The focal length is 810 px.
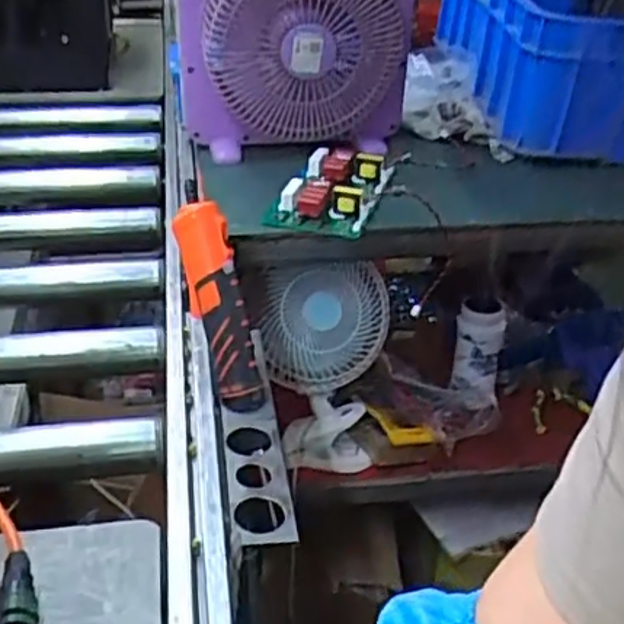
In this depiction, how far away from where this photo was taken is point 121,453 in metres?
0.698

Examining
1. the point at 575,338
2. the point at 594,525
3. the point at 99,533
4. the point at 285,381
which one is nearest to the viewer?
the point at 594,525

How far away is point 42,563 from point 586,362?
1.044 m

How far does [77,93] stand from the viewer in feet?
4.440

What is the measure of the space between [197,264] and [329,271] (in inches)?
13.48

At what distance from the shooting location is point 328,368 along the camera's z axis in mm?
1111

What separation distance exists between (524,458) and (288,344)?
436mm

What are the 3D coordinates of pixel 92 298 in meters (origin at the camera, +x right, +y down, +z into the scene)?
(-0.249, -0.015, 0.922)

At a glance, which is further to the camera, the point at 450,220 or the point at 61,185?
the point at 61,185

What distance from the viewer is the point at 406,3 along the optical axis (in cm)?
110.5

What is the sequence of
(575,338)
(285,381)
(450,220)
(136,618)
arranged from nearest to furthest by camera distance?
(136,618), (450,220), (285,381), (575,338)

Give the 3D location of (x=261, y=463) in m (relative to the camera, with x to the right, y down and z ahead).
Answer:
(-0.043, 0.128, 0.688)

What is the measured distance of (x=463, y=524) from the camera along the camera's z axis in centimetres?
127.7

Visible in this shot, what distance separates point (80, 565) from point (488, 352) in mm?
822

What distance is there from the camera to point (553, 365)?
1.365 meters

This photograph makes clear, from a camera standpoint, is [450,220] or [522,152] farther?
[522,152]

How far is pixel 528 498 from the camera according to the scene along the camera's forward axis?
4.255 feet

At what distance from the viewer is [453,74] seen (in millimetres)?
1305

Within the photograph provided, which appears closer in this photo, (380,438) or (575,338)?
(380,438)

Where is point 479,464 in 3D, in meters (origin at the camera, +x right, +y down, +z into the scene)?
(0.256, 0.234, 1.244)

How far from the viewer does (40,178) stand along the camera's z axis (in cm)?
112.6

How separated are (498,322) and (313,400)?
31.3cm

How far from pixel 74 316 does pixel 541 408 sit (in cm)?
74.3
